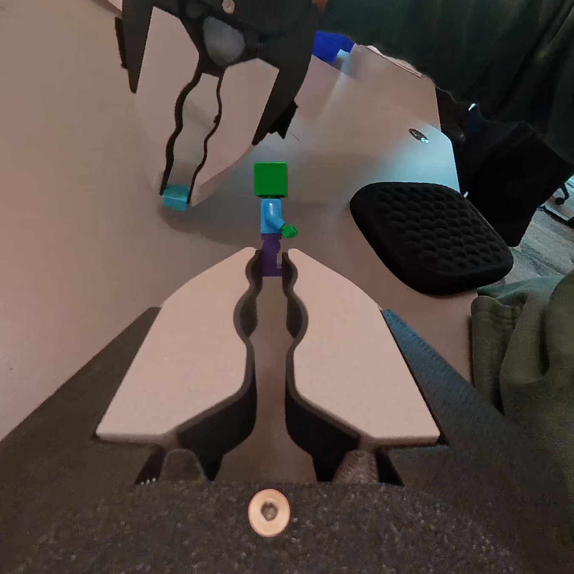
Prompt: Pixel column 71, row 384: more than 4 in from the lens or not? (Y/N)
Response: N

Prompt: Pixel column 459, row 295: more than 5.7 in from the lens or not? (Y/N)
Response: Y

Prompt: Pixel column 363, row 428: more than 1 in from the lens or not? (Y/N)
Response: Y

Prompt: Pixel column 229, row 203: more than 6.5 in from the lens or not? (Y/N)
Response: Y

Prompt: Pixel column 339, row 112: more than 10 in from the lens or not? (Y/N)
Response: Y

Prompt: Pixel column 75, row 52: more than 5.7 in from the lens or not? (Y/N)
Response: Y

